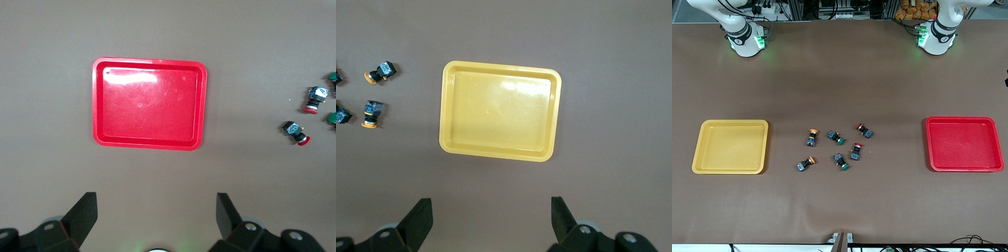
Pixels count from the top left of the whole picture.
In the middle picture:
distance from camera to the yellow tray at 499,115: 60.4 cm
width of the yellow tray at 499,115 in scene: 33.5 cm
